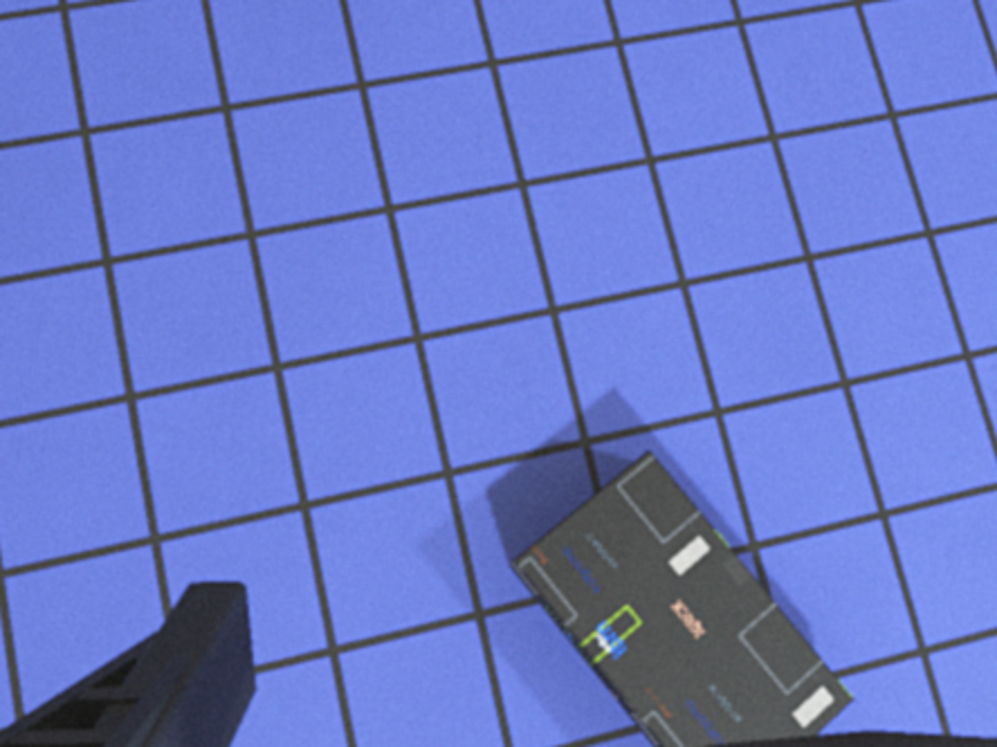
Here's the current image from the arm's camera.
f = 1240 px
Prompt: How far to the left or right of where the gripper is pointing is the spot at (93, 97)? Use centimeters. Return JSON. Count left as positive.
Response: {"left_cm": 17.0}

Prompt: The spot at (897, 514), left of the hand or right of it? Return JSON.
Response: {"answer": "right"}

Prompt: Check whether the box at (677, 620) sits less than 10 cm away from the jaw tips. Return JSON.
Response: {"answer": false}

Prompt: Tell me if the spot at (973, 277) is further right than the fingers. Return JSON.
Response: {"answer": true}

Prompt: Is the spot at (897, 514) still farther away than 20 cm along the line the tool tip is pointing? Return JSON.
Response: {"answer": true}

